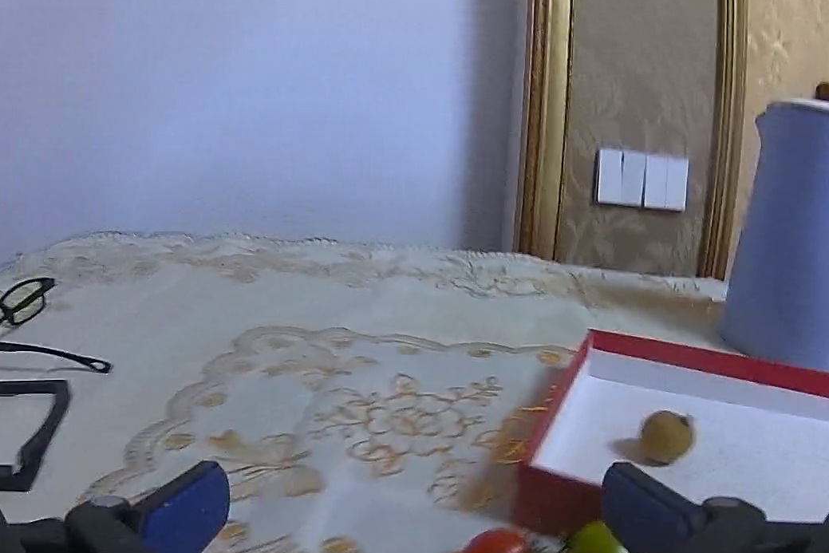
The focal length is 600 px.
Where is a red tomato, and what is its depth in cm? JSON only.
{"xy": [502, 543], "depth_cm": 21.6}
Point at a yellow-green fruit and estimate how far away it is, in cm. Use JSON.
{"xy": [665, 439], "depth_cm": 29.8}
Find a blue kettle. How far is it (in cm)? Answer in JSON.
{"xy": [807, 295], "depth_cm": 42.1}
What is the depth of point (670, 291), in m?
0.65
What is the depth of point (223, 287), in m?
0.57
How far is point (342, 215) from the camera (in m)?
1.03
